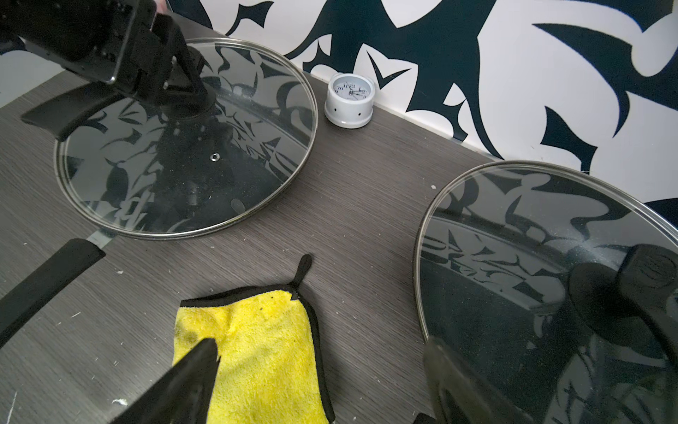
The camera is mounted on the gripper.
fingertips to the yellow cloth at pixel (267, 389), full move in tool frame pls
In millimeters, please. Roughly is fine.
62 mm to the left; 151 mm down; 69 mm forward
is the pot lid at pixel (156, 177) left of the jaws
Yes
Compute the displacement from the fingertips to the small clock in the end-effector frame. In millimeters, please. Roughly is fine.
30 mm to the right; 68 mm up; 355 mm forward
What's the camera's distance to the pot lid at pixel (156, 177)? In millimeters, please. Roughly is fine.
~265 mm
